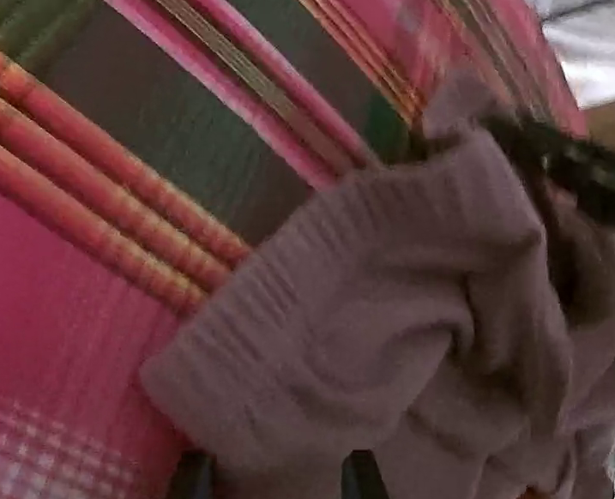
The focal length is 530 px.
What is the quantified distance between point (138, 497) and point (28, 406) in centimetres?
3.6

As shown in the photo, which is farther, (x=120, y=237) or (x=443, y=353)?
(x=443, y=353)

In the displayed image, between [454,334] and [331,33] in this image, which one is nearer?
[454,334]

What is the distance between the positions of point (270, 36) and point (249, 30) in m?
0.011

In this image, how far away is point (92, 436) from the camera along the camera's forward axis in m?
0.109

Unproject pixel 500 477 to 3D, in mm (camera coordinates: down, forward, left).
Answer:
(104, 218, -92)

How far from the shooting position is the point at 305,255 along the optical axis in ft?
0.522

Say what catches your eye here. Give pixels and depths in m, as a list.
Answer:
- crumpled mauve garment (372, 327): 0.166 m

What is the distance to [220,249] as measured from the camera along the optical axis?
5.91 inches

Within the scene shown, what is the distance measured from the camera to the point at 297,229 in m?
0.160

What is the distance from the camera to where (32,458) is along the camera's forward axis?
3.82 inches

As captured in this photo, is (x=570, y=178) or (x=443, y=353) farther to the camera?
(x=570, y=178)

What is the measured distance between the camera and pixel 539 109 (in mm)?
471

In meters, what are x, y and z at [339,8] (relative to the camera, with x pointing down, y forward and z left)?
(-0.114, 0.229, -0.016)

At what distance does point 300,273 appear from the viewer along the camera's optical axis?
0.512 ft

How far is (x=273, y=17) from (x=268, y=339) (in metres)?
0.126

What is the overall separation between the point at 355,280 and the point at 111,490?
9.9cm

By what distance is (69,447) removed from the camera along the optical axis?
0.341 feet
